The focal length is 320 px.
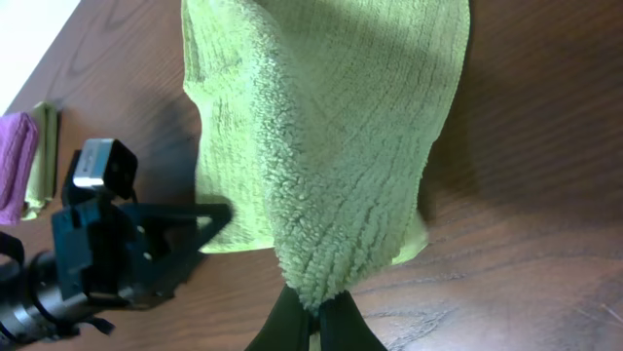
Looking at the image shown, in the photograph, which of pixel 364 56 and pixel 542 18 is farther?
pixel 364 56

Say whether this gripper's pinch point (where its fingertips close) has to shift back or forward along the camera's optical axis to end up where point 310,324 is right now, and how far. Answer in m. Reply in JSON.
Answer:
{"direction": "back", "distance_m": 0.030}

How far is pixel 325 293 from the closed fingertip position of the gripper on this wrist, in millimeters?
22

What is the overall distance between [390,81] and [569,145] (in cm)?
9.0

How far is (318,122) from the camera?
0.15m

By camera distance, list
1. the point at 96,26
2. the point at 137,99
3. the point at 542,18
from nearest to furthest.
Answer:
1. the point at 542,18
2. the point at 137,99
3. the point at 96,26

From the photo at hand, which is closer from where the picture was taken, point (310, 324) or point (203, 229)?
point (310, 324)

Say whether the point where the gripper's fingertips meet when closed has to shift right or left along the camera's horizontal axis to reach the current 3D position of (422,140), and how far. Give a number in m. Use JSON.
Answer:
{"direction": "right", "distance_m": 0.061}

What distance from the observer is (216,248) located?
0.25 m

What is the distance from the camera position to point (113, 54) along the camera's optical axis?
1.309ft

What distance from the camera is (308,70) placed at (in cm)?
19.2

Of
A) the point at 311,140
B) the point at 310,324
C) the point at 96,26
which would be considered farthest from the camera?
the point at 96,26

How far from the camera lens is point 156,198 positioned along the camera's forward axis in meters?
0.31

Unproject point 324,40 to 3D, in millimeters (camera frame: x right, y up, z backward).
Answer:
(10, 86, -204)

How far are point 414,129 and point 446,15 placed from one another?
0.220 ft

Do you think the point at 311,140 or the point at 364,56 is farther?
the point at 364,56

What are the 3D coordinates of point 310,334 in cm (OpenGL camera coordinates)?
(0.0, -3.1, -6.1)

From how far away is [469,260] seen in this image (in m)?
0.16

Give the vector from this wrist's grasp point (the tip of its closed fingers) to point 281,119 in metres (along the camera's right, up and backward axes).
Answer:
(-0.010, 0.057, -0.031)

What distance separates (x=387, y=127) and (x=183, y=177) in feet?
0.67

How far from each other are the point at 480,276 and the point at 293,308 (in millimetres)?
125

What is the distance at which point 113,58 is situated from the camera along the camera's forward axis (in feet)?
1.30

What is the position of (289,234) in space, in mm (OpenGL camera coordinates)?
(-5, -17, -90)

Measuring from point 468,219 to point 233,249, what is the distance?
166mm

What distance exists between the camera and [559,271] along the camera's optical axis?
13.9cm

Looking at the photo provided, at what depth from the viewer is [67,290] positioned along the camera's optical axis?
18.6 cm

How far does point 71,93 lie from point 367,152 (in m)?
0.50
